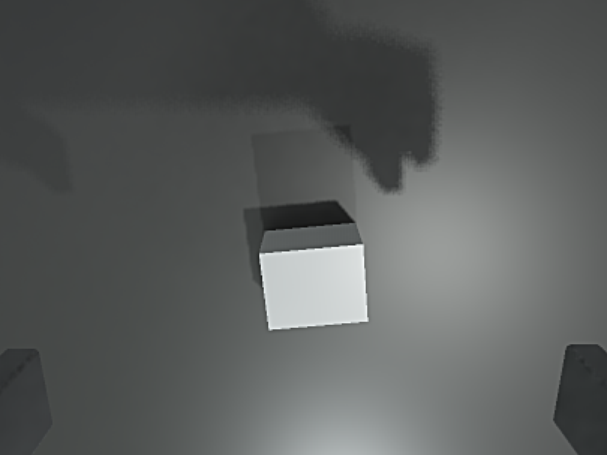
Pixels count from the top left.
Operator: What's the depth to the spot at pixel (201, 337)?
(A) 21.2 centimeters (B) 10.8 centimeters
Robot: A
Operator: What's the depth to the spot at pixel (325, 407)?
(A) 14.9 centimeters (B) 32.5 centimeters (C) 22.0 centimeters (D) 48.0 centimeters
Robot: C
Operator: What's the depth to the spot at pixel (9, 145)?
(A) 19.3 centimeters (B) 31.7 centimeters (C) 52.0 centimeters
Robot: A
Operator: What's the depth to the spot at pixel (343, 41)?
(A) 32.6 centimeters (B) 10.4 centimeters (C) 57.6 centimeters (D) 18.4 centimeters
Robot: D
